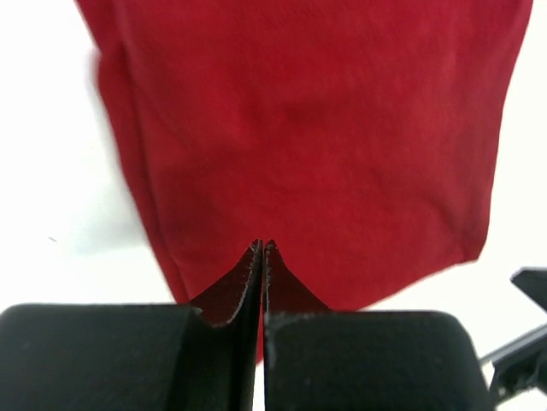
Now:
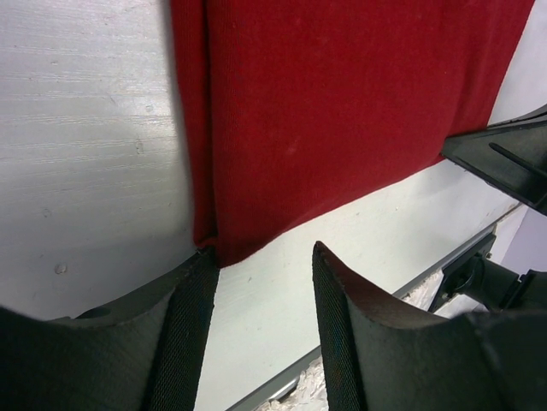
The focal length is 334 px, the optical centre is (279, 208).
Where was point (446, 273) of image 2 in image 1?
[500, 367]
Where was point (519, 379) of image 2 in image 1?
on the gripper
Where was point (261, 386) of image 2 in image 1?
out of view
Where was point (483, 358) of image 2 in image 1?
on the gripper
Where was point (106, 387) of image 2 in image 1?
on the gripper
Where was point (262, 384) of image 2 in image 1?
out of view
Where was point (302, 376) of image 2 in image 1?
out of view
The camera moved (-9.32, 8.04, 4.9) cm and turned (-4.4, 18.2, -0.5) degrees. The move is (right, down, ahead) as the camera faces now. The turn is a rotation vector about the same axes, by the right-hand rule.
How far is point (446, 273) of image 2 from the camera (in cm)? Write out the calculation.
Match in image 1: (500, 367)
Lens distortion: small
With the camera's turn undone = (500, 367) rotated by (4.4, -18.2, 0.5) degrees = (365, 319)
Parallax in x = 365 - 446 = -81 px
Pixels from centre = 365 - 279 = 86 px
Depth = (focal length * move right - pixels from centre * move ahead) / parallax = (334 * (-9.32) - 86 * 4.9) / (-81) = (-3112.88 - 421.4) / (-81) = -3534.28 / (-81) = 43.6 cm
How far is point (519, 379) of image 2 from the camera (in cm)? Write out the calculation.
Match in image 1: it moves with the camera, so can't triangulate
Depth by eye ≈ 3.4 cm
